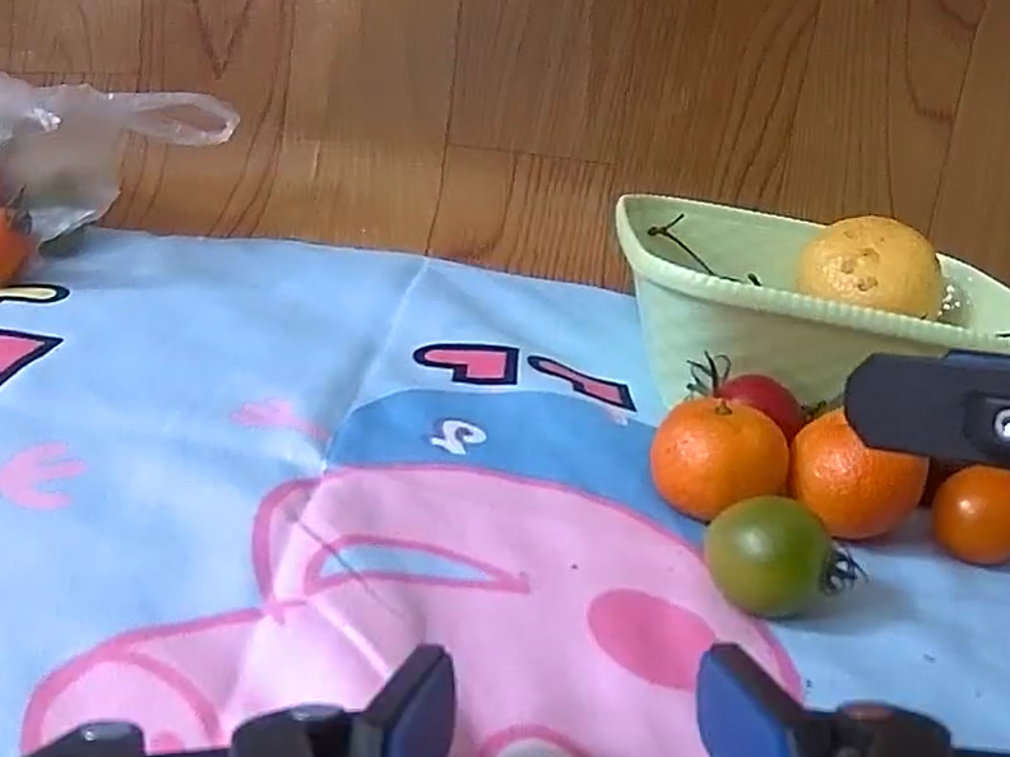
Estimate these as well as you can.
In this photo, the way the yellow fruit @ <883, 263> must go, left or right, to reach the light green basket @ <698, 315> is left.
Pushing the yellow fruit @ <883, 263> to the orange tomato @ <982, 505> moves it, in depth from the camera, closer
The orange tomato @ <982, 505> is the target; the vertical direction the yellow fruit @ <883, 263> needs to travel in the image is down.
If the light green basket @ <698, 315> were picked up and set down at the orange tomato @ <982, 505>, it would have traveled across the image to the right.
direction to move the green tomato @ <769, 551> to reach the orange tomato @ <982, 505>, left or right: right
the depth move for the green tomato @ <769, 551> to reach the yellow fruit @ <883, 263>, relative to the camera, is farther
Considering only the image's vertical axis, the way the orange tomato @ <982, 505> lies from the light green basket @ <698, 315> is down.
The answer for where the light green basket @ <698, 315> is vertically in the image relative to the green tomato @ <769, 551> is up.
